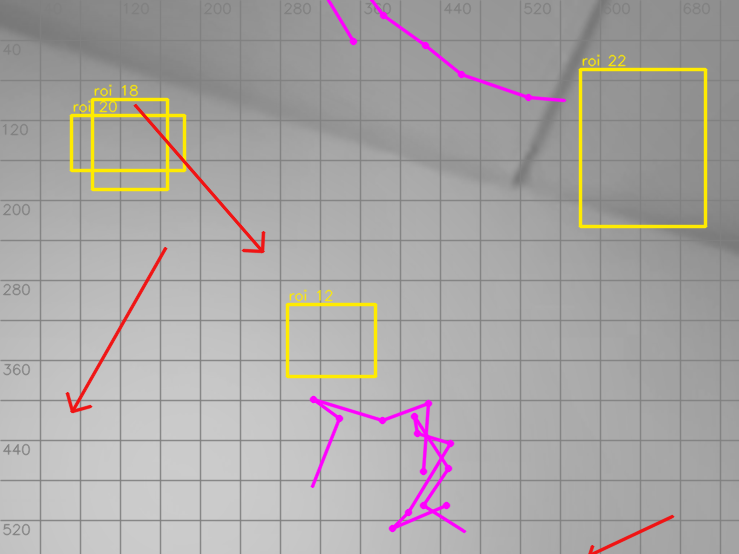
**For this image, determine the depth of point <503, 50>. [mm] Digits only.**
1072

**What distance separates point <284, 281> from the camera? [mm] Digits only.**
766

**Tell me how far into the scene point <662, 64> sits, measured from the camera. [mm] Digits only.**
1126

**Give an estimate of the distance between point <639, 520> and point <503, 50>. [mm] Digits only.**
454

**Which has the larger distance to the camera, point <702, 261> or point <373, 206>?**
point <702, 261>

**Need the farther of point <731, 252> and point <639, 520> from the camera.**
point <731, 252>

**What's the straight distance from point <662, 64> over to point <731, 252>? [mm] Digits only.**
158

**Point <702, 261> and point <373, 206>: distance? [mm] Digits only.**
298

